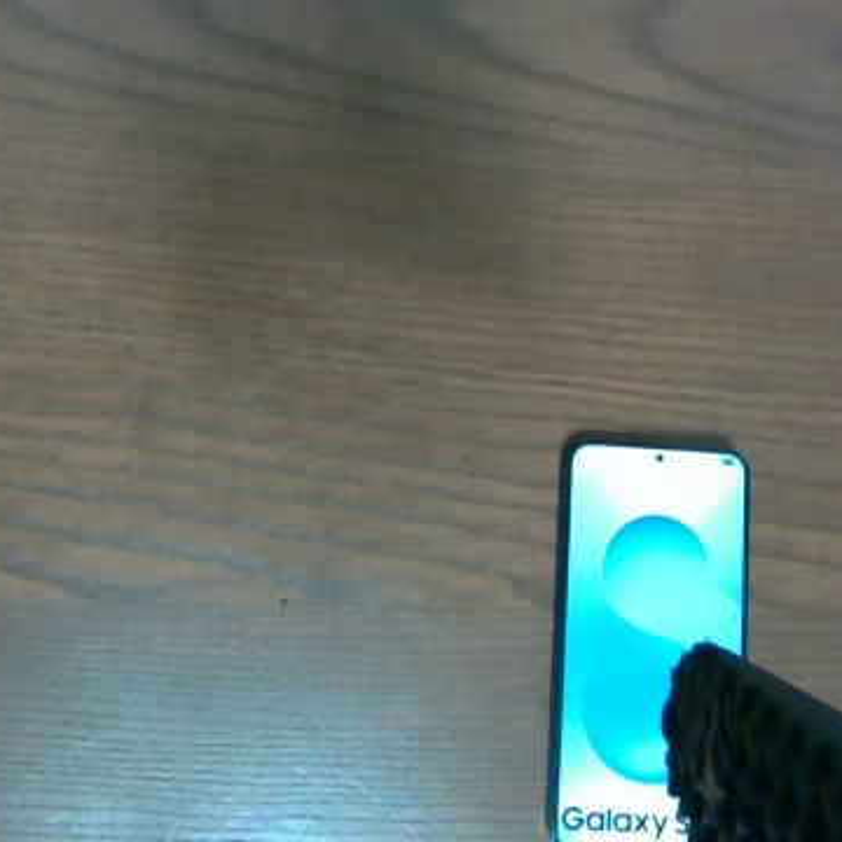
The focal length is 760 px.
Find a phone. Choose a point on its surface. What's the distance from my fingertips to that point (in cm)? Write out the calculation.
Where the fingertips would meet: pixel (304, 690), depth ≈ 9.5 cm
Phone: pixel (651, 546), depth ≈ 29.7 cm
Ahead = object depth - fingertip depth = 29.7 - 9.5 = 20.2 cm
Right of the fingertips ≈ 13.4 cm
Down from the fingertips ≈ 1.5 cm
Distance = √(ahead² + right² + down²) = √(20.2² + 13.4² + 1.5²) = 24.3 cm
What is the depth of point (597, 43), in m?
0.32
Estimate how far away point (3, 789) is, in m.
0.28
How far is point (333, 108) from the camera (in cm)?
31.1
